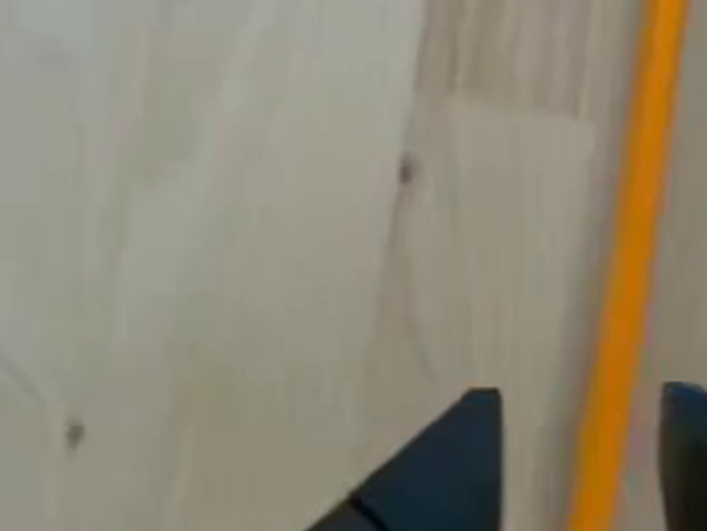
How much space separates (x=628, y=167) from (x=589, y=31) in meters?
0.029

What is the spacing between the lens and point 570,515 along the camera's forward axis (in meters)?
0.171

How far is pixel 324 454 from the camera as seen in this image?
17.3 cm

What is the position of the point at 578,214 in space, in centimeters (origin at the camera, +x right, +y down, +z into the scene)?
(4.5, -1.0, 17.4)

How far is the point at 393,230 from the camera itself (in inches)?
6.89

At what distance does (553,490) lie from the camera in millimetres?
172

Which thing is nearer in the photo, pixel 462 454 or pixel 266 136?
pixel 462 454

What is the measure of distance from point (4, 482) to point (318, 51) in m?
0.100

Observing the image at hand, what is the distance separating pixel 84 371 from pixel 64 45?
0.062 meters

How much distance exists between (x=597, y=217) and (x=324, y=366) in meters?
0.061

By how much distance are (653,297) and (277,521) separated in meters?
0.085

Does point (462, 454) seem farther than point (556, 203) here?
No

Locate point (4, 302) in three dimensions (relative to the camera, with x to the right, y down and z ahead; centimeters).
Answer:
(-6.4, 0.7, 17.6)

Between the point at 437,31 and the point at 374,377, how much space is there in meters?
0.069

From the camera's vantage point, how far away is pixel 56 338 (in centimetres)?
17.6

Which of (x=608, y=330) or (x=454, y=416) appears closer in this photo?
(x=454, y=416)

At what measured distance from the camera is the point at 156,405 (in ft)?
0.573

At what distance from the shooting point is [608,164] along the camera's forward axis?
0.573 ft

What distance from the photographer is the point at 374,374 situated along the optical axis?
17.4 cm

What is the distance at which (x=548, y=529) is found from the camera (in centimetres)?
17.2

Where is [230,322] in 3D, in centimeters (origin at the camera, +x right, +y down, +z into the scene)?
(-2.3, 1.1, 17.5)
